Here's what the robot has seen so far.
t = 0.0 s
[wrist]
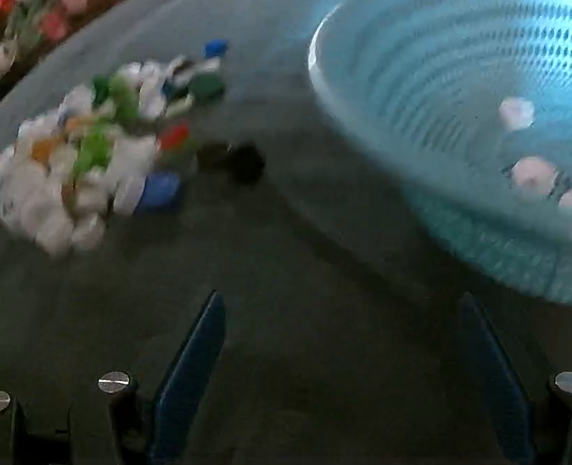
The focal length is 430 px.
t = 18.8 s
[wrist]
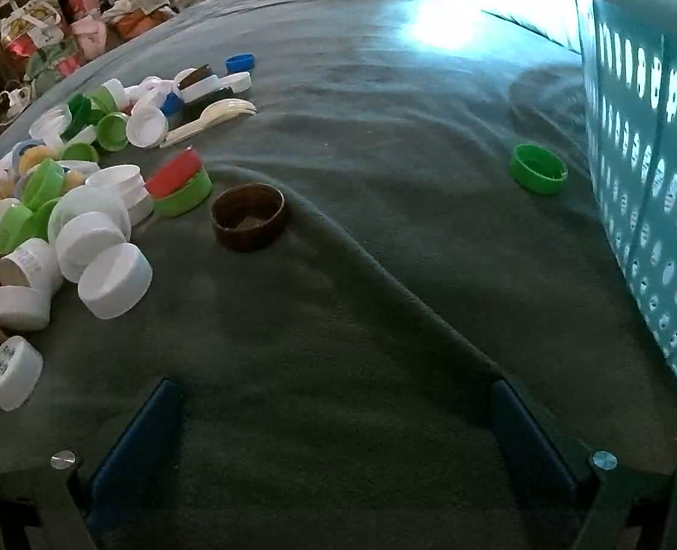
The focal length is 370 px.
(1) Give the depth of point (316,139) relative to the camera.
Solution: approximately 19.7 cm
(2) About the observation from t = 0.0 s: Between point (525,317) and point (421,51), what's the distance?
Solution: approximately 22.7 cm
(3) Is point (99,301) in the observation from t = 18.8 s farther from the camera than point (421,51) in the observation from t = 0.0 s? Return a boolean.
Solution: false
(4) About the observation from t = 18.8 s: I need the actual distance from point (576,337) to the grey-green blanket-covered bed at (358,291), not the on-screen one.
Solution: approximately 7.9 cm
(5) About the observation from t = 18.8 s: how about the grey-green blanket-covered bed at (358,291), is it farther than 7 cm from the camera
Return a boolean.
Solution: true
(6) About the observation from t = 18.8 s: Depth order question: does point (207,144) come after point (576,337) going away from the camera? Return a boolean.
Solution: true
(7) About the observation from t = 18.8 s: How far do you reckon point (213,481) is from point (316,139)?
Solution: approximately 17.5 cm
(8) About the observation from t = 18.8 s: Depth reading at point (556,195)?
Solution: approximately 15.3 cm
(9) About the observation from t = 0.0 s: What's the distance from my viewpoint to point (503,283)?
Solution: approximately 20.5 cm
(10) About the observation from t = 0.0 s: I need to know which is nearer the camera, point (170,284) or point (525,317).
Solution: point (525,317)
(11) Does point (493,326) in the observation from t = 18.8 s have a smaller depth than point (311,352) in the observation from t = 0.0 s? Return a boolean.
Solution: true
